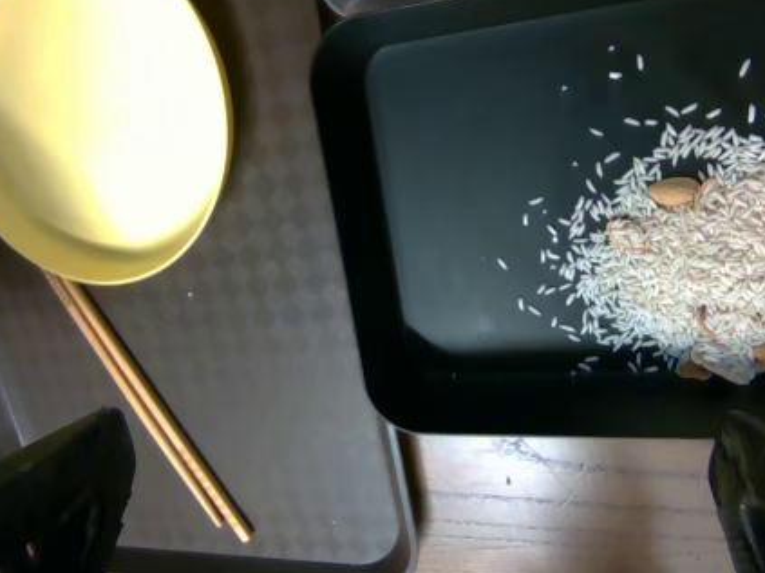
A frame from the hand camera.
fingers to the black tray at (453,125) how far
about 19.8 centimeters

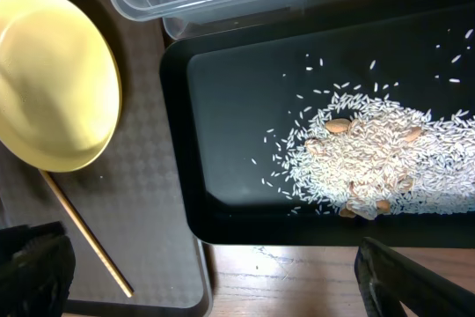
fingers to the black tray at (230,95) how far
about 19.8 centimeters

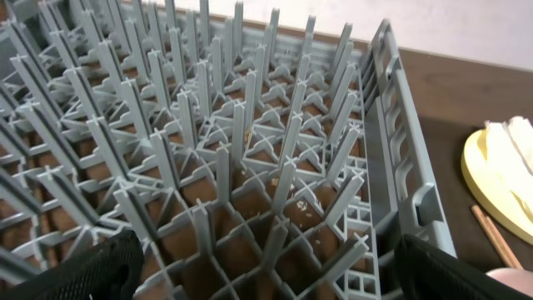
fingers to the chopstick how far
about 31.1 centimeters

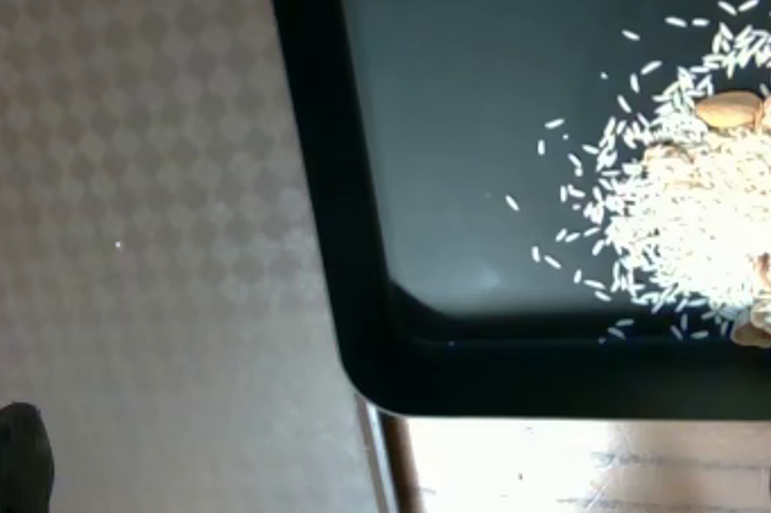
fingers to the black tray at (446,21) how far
about 19.9 centimeters

